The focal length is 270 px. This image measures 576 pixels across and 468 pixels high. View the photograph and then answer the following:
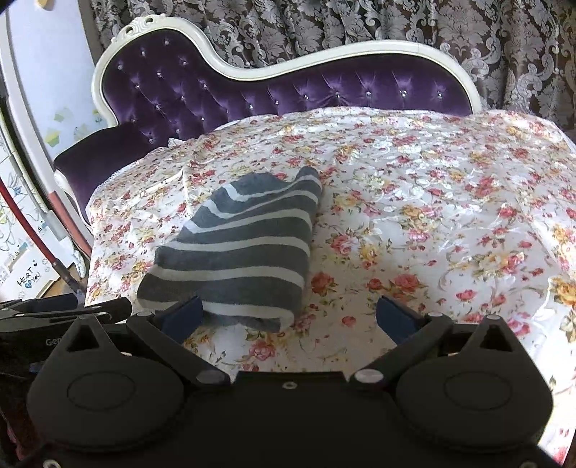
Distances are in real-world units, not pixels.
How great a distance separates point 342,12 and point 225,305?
0.76 metres

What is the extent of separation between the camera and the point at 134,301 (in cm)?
31.3

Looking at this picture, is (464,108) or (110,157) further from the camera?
(110,157)

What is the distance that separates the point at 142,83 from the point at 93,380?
1073mm

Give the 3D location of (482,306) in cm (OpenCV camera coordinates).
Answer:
(14.5, 5.4, 16.0)

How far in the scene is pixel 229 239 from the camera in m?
0.28

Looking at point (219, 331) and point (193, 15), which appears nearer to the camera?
point (219, 331)

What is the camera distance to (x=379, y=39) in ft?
1.92

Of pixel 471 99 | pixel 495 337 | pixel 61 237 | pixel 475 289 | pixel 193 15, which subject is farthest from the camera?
pixel 61 237

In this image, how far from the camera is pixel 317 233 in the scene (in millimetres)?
314

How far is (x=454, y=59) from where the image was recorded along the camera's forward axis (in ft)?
1.73

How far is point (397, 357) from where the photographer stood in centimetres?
6.3

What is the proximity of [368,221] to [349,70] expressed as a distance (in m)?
0.56

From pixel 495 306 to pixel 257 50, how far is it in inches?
38.44

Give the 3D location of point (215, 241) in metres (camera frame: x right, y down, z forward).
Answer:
(-0.083, 0.006, 0.287)

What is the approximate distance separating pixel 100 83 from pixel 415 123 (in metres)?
1.08

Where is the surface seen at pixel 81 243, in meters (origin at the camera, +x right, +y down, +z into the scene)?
(-0.905, 0.033, 0.897)

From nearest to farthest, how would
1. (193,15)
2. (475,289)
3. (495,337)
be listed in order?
(495,337), (475,289), (193,15)

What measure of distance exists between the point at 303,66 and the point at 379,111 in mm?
276

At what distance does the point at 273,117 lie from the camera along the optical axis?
77.8cm

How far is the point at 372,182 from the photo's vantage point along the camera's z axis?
0.39 meters

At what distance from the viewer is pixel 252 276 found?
23.6cm

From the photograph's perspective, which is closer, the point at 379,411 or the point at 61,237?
the point at 379,411
